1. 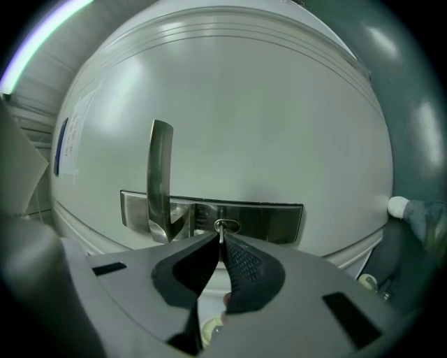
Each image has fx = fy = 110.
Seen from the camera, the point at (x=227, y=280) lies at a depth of 17.6 cm.
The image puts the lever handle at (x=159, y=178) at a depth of 9.1 cm.
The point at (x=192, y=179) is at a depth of 15.2 cm.
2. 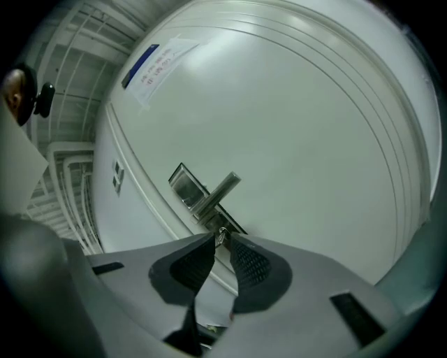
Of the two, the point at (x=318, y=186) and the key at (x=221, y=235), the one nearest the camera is the point at (x=318, y=186).
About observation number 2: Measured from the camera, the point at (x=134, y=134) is 30.2 cm away.
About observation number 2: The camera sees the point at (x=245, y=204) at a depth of 22.4 cm.
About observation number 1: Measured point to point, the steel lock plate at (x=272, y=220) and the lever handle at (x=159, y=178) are 15.9 cm apart.
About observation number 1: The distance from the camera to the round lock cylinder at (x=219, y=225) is 14.6 cm.
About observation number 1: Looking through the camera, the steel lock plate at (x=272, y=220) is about 14.8 cm away.
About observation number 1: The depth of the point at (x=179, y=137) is 15.1 cm.
